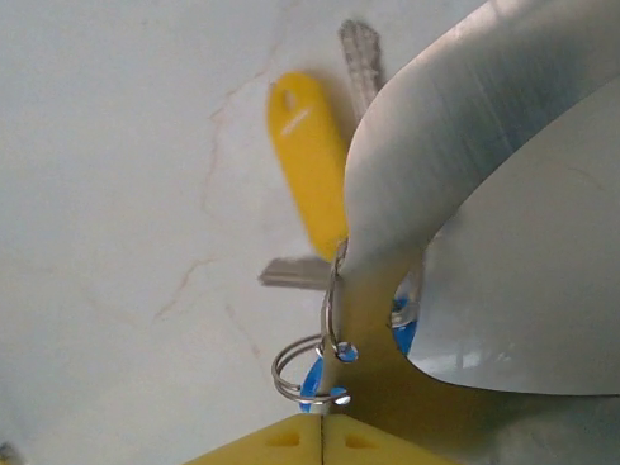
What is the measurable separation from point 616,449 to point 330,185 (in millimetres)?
96

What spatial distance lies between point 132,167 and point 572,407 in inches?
5.77

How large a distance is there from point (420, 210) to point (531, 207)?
0.03 metres

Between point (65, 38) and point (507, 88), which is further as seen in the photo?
point (65, 38)

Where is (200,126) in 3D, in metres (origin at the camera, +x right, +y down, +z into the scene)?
(-0.031, -0.031, 0.146)

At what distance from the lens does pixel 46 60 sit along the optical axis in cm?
16.9

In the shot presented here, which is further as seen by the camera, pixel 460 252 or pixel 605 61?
pixel 460 252

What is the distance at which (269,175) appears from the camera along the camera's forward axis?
0.14 m

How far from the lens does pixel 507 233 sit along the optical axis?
0.368 ft

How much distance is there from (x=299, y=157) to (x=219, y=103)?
0.03m

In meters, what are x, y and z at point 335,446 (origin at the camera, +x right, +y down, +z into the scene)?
(0.004, 0.033, 0.075)

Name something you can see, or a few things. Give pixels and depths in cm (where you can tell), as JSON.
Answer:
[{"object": "yellow-tagged key", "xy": [311, 160], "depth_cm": 12.3}, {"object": "large grey metal keyring", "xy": [486, 109]}, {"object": "small wire split ring", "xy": [290, 369]}]

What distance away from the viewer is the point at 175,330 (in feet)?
0.60

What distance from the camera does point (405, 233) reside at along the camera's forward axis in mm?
109

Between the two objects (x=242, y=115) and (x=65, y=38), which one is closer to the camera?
(x=242, y=115)

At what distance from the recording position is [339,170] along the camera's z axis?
0.12 meters

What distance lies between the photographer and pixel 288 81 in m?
0.12

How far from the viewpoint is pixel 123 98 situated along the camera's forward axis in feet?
0.52
